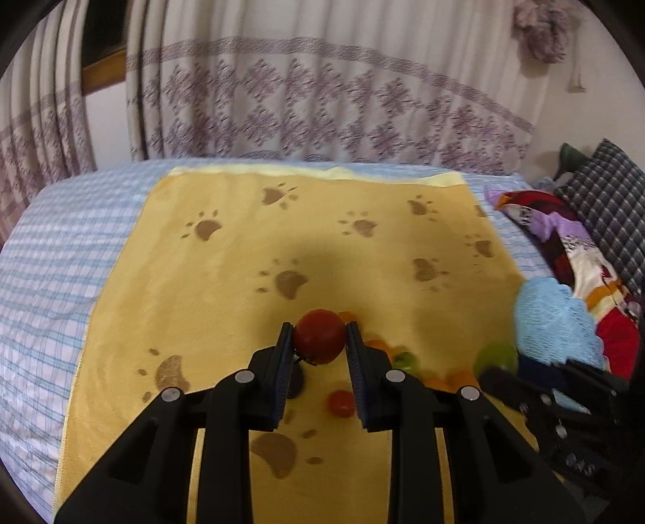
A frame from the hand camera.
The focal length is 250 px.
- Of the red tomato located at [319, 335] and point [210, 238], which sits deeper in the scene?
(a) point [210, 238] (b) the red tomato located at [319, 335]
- (a) point [210, 238]
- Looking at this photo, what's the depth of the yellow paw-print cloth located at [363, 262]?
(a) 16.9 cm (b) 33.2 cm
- (b) 33.2 cm
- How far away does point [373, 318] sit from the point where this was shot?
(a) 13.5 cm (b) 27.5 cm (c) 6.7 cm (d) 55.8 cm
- (b) 27.5 cm
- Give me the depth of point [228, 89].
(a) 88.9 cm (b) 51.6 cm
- (b) 51.6 cm
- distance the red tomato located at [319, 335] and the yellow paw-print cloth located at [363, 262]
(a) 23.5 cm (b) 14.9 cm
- (a) 23.5 cm
